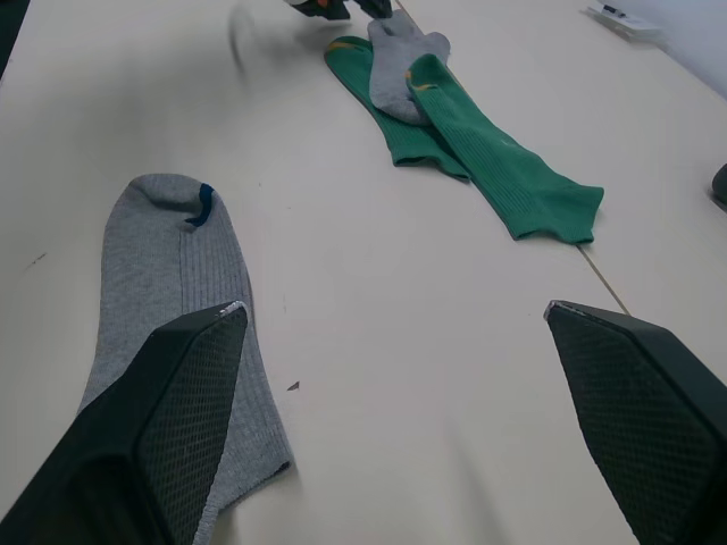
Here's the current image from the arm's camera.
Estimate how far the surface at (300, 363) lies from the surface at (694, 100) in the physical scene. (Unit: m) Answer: 0.649 meters
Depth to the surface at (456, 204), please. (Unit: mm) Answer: 341 millimeters
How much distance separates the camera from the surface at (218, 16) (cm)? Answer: 45.9 centimeters
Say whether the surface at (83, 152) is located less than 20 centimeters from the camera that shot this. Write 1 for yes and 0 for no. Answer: 0
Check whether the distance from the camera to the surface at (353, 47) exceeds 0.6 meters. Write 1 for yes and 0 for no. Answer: 0
